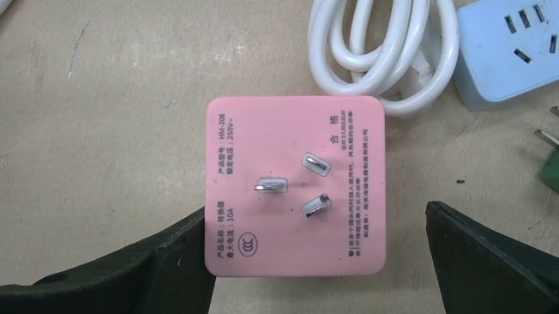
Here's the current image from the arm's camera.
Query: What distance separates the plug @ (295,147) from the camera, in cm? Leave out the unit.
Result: 12
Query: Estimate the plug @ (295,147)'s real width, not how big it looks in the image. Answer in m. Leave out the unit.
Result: 0.06
